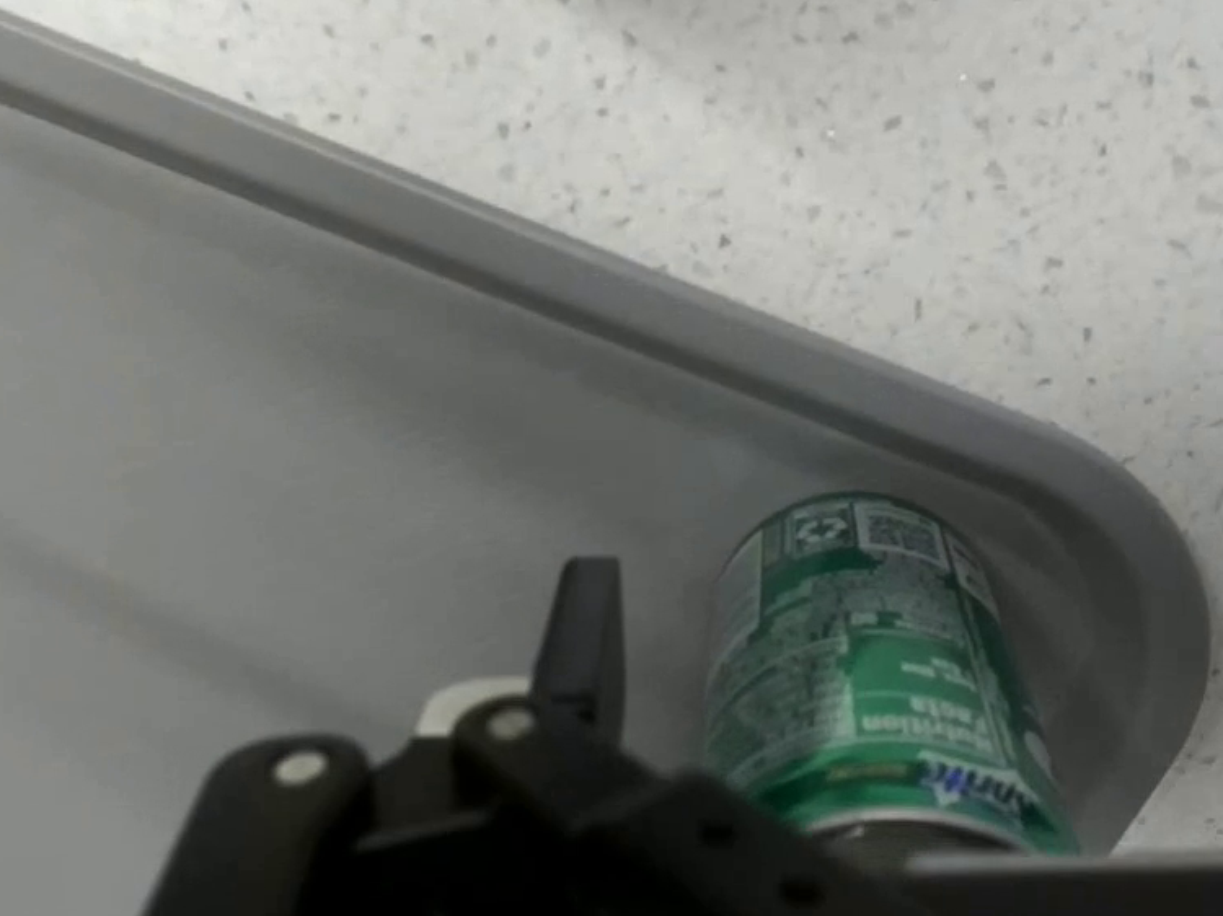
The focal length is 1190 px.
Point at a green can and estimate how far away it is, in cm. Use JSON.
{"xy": [871, 693], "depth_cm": 16.7}
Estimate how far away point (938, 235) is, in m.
0.222
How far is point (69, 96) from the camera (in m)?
0.210
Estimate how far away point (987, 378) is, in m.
0.233
